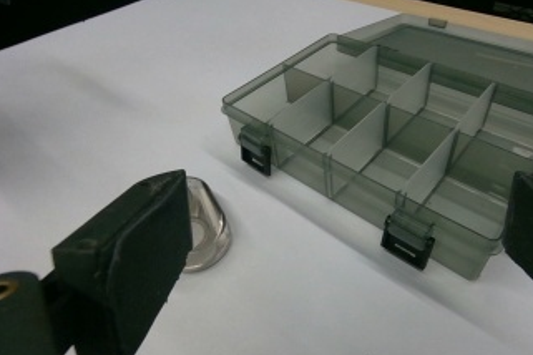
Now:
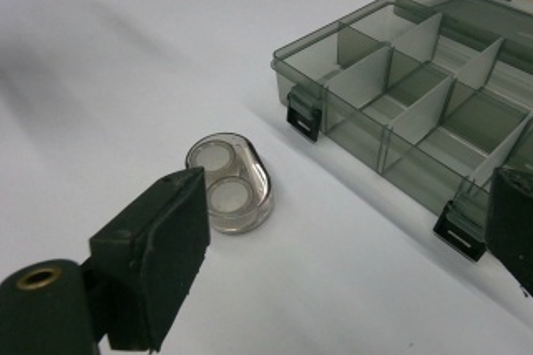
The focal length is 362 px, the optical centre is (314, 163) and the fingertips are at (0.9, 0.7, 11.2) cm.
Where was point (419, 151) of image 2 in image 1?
[355, 173]
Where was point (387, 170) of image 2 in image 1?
[337, 194]
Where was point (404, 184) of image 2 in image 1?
[354, 206]
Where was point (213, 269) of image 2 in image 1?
[176, 308]
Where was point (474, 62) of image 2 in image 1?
[404, 87]
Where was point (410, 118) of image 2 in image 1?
[349, 144]
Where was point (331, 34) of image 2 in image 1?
[277, 75]
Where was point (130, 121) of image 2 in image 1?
[97, 173]
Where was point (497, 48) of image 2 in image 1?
[427, 73]
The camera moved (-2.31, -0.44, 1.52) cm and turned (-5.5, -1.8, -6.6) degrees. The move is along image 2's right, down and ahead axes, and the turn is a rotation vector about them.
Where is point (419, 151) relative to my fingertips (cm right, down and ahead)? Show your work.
Same point in image 1: (355, 173)
Lens distortion: small
Without the rotation = (355, 173) rotated by (5.5, 1.8, 6.6) degrees = (367, 144)
Shift in x = 367 - 419 = -52 px
Pixels from centre = 367 - 314 = 53 px
Depth = (focal length × move right - pixels from centre × move ahead) / shift = (362 × (-2.31) - 53 × 1.52) / (-52) = (-836.22 - 80.56) / (-52) = -916.78 / (-52) = 17.6 cm
Right of the camera = (x - centre x) × depth / focal length = (419 - 314) × 17.6 / 362 = 5.1 cm
Down from the camera = (y - centre y) × depth / focal length = (151 - 163) × 17.6 / 362 = -0.6 cm
From the fingertips = (right, down, depth) - fingertips = (5.1, -0.6, 17.6) - (0.9, 0.7, 11.2) = (4.2, -1.3, 6.4) cm
Would the fingertips close on that exact spot? no
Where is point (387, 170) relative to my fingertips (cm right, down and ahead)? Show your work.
Same point in image 1: (337, 194)
Lens distortion: small
Without the rotation = (337, 194) rotated by (5.5, 1.8, 6.6) degrees = (347, 162)
Shift in x = 347 - 387 = -40 px
Pixels from centre = 347 - 314 = 33 px
Depth = (focal length × move right - pixels from centre × move ahead) / shift = (362 × (-2.31) - 33 × 1.52) / (-40) = (-836.22 - 50.16) / (-40) = -886.38 / (-40) = 22.2 cm
Right of the camera = (x - centre x) × depth / focal length = (387 - 314) × 22.2 / 362 = 4.5 cm
Down from the camera = (y - centre y) × depth / focal length = (170 - 163) × 22.2 / 362 = 0.4 cm
From the fingertips = (right, down, depth) - fingertips = (4.5, 0.4, 22.2) - (0.9, 0.7, 11.2) = (3.6, -0.3, 11.0) cm
Would the fingertips close on that exact spot? no
